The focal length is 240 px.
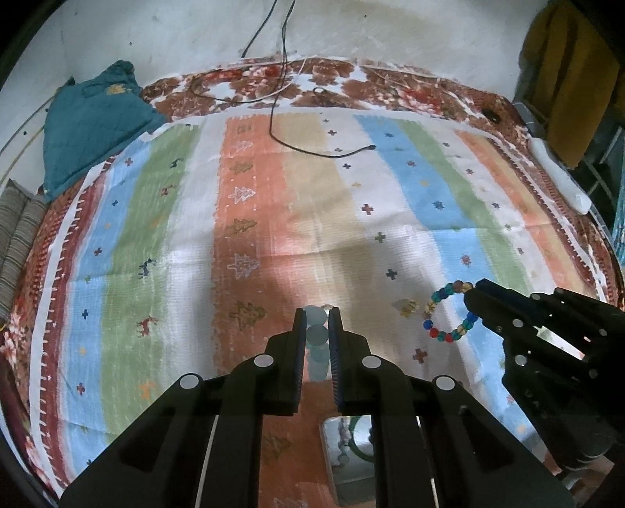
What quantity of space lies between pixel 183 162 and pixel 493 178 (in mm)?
729

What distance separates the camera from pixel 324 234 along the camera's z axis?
328 mm

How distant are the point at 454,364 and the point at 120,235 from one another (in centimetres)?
52.3

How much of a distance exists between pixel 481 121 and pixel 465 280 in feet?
2.58

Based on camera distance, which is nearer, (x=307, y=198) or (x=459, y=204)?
(x=307, y=198)

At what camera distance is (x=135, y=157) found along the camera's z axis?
38.4 centimetres

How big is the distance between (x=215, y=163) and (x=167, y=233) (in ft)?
0.55

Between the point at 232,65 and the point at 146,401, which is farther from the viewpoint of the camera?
the point at 232,65

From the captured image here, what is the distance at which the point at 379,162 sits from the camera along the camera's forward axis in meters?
0.43

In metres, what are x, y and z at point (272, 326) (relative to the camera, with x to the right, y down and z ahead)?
(-0.049, 0.075, 0.255)

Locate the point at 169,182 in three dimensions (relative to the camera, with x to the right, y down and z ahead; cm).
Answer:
(-26.6, -13.7, 35.9)

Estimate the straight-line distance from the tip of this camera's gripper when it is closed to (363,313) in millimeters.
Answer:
160

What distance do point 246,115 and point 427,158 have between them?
432 millimetres

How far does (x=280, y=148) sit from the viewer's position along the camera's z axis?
423 mm

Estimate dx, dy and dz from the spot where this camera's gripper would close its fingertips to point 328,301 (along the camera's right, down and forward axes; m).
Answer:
(0.014, 0.017, 0.150)

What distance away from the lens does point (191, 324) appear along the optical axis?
24.3cm

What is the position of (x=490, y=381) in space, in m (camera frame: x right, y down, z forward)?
(0.232, 0.165, 0.226)

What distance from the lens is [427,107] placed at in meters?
0.64

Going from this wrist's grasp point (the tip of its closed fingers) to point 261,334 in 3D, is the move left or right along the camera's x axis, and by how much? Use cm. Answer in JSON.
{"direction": "left", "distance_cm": 6.0}

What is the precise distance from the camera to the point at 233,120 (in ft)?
1.55

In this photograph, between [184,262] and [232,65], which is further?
[232,65]

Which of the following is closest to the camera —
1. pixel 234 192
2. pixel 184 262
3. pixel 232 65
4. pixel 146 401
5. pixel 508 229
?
pixel 146 401

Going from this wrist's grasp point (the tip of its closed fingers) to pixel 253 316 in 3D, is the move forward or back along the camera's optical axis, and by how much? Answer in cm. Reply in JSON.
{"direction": "forward", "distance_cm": 12.8}

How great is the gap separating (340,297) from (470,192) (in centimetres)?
37.9

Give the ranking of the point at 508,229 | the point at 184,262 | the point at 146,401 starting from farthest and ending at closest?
the point at 508,229, the point at 184,262, the point at 146,401

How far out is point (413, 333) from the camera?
26.6 cm

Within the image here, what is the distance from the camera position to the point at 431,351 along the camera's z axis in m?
0.25
